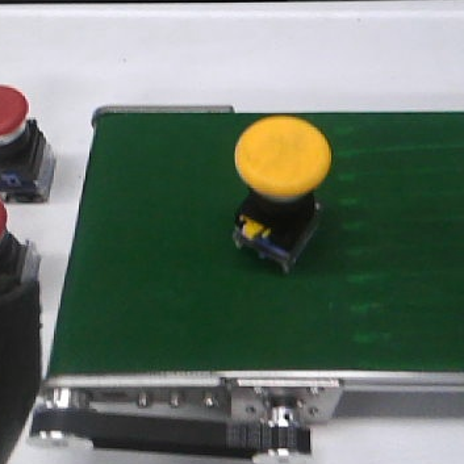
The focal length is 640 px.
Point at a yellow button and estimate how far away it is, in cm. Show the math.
Location: (284, 157)
Endpoints: (235, 157), (330, 157)
Apparent size = 330 - 235 = 95 px
Real size ≈ 3.8 cm
Depth = focal length × real size / apparent size = 640 × 3.8 / 95 = 25.6 cm
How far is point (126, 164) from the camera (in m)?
0.34
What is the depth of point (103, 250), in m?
0.31
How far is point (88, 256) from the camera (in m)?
0.31
